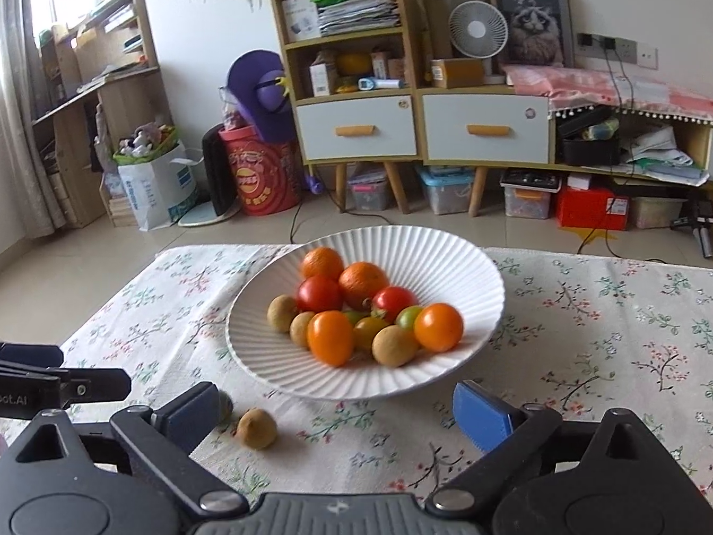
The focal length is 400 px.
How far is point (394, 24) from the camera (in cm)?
89.3
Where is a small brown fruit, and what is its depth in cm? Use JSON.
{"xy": [257, 428], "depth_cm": 23.6}
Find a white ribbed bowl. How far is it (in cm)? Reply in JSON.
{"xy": [451, 261], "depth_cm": 32.3}
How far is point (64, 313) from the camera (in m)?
1.17
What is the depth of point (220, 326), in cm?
35.9
